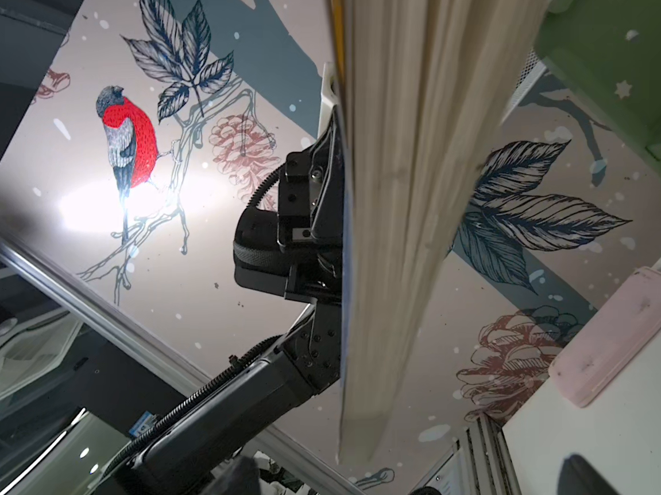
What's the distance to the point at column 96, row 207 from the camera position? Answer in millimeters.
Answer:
779 mm
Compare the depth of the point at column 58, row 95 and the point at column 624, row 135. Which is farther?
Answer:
the point at column 58, row 95
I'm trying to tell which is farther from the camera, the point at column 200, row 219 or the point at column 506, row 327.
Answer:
the point at column 200, row 219
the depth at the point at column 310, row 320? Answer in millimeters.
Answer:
358 mm
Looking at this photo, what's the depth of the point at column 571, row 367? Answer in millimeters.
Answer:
488 mm
